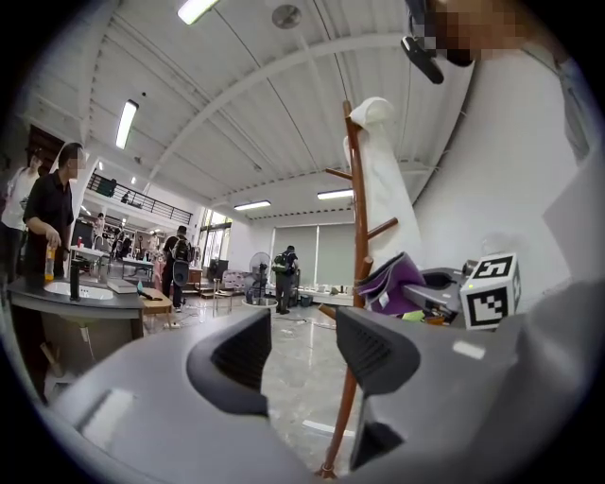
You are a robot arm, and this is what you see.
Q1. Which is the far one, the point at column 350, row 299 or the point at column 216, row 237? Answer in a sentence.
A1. Of the point at column 350, row 299 and the point at column 216, row 237, the one farther from the camera is the point at column 216, row 237.

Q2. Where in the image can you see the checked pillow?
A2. I can't see the checked pillow here.

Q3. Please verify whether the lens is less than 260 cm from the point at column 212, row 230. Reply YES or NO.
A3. NO

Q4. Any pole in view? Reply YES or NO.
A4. YES

